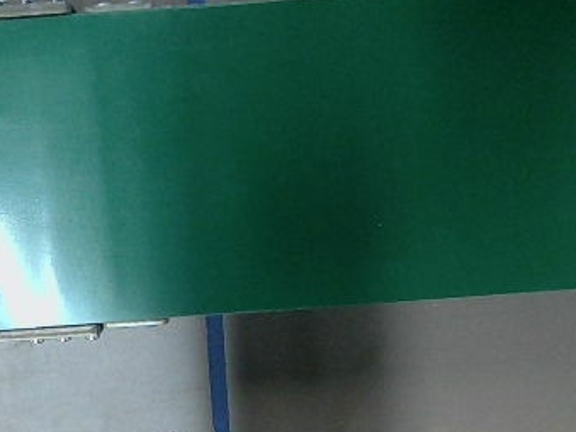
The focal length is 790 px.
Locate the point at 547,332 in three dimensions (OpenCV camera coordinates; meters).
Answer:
(0.155, 0.071, 0.488)

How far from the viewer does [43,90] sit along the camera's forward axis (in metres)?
0.374

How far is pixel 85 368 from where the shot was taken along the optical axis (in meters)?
0.459

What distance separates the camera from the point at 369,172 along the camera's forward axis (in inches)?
15.51

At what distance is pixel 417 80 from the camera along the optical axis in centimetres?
39.3

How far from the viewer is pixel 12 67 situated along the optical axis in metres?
0.372

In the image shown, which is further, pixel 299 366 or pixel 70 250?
pixel 299 366

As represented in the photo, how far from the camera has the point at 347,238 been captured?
0.395m

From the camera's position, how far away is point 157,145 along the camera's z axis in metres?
0.382

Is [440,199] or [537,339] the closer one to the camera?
[440,199]

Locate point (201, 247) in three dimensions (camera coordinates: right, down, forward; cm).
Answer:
(-4.3, 1.5, 38.8)

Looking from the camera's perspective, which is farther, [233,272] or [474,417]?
[474,417]

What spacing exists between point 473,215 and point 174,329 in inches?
7.20

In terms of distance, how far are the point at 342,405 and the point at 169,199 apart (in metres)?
0.180

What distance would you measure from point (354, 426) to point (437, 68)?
8.60 inches

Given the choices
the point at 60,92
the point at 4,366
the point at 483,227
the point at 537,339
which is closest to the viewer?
the point at 60,92

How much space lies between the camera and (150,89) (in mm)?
380

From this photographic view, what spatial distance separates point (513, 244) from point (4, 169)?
25.4 cm

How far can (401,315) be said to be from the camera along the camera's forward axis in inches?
18.77

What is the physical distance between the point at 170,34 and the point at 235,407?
0.224 metres

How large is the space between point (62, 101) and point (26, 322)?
4.36 inches

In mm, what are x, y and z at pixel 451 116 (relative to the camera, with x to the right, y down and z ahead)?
(78, -47, 396)

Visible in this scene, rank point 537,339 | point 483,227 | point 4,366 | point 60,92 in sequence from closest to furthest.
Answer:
point 60,92 → point 483,227 → point 4,366 → point 537,339
